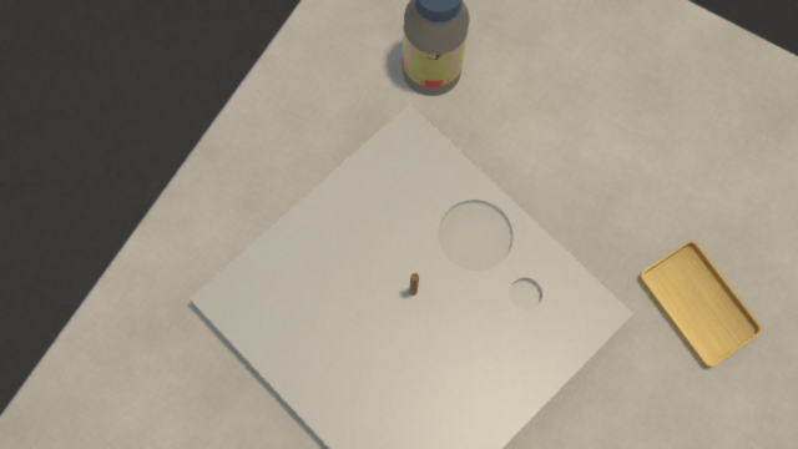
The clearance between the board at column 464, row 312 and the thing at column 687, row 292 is 0.021 m.
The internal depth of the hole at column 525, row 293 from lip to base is 0.007 m.
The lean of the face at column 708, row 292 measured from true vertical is 90 deg.
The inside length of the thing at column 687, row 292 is 0.073 m.
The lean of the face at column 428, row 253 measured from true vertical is 90 deg.
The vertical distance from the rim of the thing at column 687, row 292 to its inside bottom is 0.008 m.
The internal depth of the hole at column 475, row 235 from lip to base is 0.006 m.
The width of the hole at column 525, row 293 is 0.022 m.
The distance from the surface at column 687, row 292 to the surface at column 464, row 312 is 0.154 m.
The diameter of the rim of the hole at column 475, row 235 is 0.050 m.
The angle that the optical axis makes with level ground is 72 deg.
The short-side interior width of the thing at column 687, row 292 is 0.043 m.
